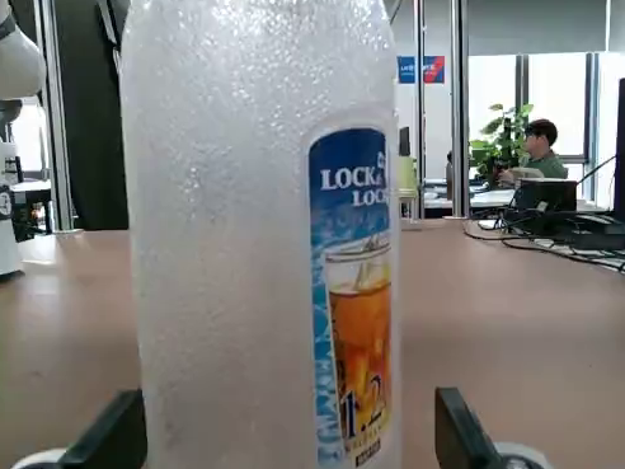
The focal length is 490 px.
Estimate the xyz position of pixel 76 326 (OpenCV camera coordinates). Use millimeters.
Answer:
(-254, 99, 537)

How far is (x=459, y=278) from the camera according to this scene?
0.701 meters

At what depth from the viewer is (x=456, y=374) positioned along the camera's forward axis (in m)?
0.387

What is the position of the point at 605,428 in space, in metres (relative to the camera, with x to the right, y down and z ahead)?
(0.180, 0.119, 0.300)

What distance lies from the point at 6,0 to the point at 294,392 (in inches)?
32.30

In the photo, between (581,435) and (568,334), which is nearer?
(581,435)

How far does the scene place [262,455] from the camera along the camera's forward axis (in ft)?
0.456

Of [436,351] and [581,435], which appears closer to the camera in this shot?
[581,435]

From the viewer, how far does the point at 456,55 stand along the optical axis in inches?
52.42

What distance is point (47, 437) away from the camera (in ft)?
1.029

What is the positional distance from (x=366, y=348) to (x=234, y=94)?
81mm

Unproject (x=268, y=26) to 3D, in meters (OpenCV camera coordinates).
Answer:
(-0.011, -0.053, 0.125)

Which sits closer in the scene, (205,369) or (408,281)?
(205,369)

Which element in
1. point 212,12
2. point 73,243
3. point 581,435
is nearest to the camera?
point 212,12

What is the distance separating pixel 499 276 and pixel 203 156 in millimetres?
662

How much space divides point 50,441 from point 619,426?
353 millimetres

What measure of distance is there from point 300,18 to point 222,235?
60 mm

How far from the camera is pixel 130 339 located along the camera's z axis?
1.604 ft

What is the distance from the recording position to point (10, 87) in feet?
2.472

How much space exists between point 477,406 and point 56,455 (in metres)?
0.288

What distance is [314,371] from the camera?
0.453 feet

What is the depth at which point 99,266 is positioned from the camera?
0.868 m

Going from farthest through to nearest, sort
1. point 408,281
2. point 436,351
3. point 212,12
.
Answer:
1. point 408,281
2. point 436,351
3. point 212,12
